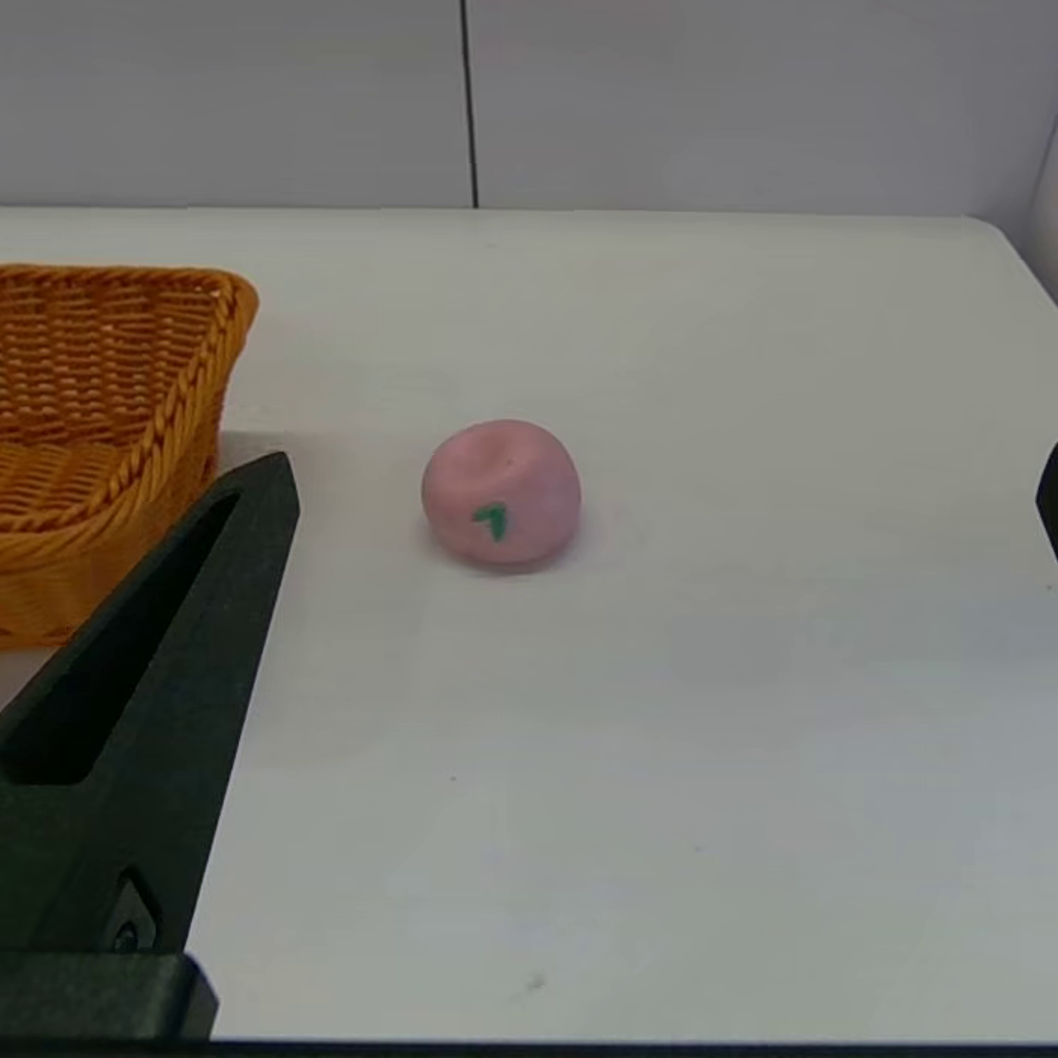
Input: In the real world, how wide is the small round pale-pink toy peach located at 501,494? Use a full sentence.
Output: The true width of the small round pale-pink toy peach located at 501,494 is 5.9 cm.
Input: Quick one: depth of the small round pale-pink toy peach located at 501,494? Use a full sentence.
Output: The small round pale-pink toy peach located at 501,494 is at a depth of 35.1 cm.
